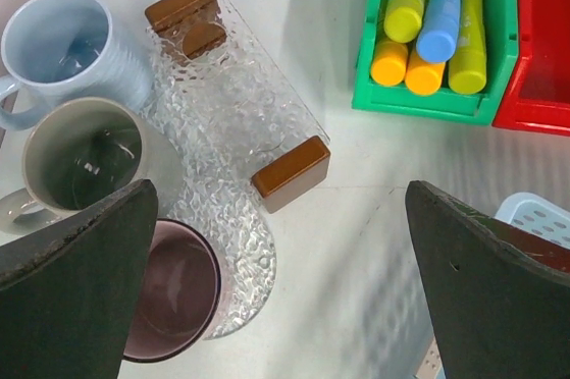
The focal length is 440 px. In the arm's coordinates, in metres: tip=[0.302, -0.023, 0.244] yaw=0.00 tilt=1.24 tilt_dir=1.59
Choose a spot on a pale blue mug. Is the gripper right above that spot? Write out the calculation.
Pale blue mug: pixel (72, 55)
Going straight down, the gripper lands at: (295, 260)
Error right in the image ~ -0.211 m
Error up in the image ~ 0.189 m
Image right, in the arm's axes = (cos(yaw), sin(yaw)) = (cos(0.00), sin(0.00)) = (1.000, 0.000)
Image up, in the arm's axes = (-sin(yaw), cos(yaw)) = (0.000, 1.000)
Move = error right * image right + error up * image up = -0.211 * (1.000, 0.000) + 0.189 * (0.000, 1.000) = (-0.211, 0.189) m
Goal = tip + move = (0.302, -0.023) + (-0.211, 0.189) = (0.091, 0.166) m
Length of the move = sqrt((-0.211)**2 + 0.189**2) = 0.283 m
Lined up (within 0.02 m)? 0.283 >= 0.02, so no
